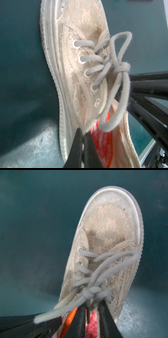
camera to the surface at column 55, row 255 distance pls
a: 19.7 centimetres
b: 11.8 centimetres
c: 7.1 centimetres
d: 32.9 centimetres
-> a
In the actual world, the surface at column 98, row 304 is how far from the surface at column 13, row 204?
a: 55.9 centimetres
b: 7.6 centimetres
c: 14.8 centimetres
d: 28.8 centimetres
-> d
depth from camera for the surface at column 13, row 204
a: 6.3 centimetres
b: 24.0 centimetres
c: 15.4 centimetres
d: 9.8 centimetres
-> b
